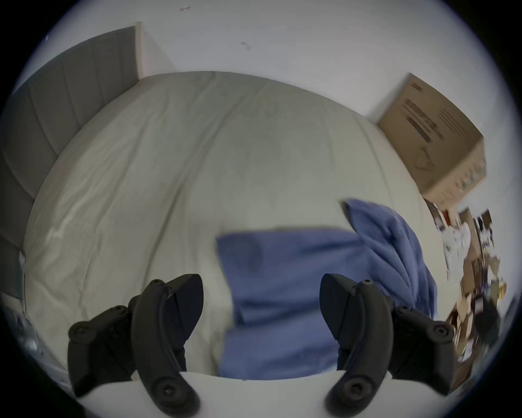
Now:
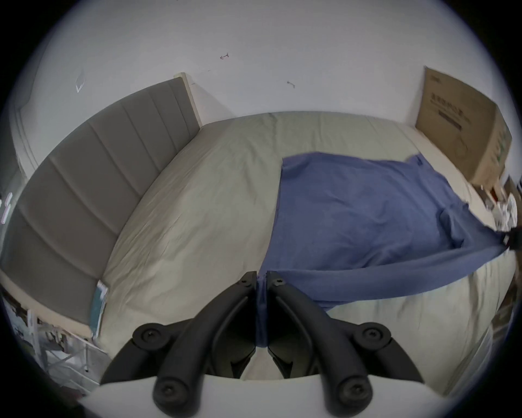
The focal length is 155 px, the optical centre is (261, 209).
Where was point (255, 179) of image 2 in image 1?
[147, 139]
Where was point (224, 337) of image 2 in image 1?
on the gripper
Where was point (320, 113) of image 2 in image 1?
[269, 81]
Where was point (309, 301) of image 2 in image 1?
on the gripper
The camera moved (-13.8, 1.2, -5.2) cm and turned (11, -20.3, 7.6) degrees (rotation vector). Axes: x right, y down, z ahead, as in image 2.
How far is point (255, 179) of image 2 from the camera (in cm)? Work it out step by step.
In image 1: (147, 139)
Lens distortion: too large to triangulate
Depth: about 39.6 cm
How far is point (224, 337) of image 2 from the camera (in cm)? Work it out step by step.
In image 1: it moves with the camera, so can't triangulate
Depth: about 5.1 cm
